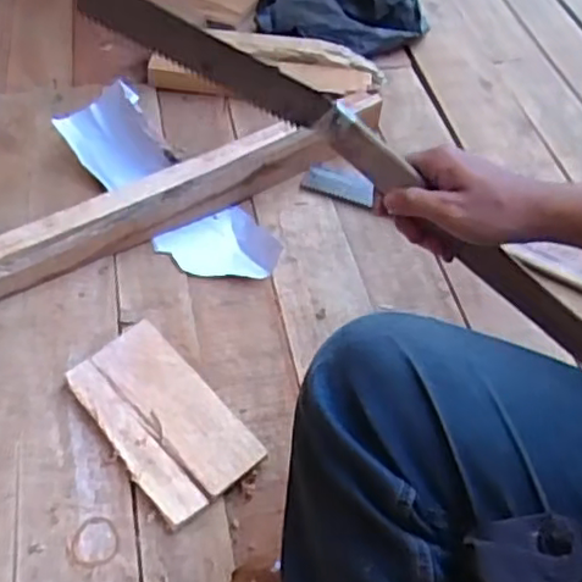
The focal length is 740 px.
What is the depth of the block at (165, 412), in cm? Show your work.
Edges: (104, 346), (223, 494)
Actual span ≈ 16.8 cm
Apparent span = √((223 - 104)² + (494 - 346)²) = 190 px
Distance from the camera = focal length × actual span / apparent span = 740 × 16.8 / 190 = 65.4 cm
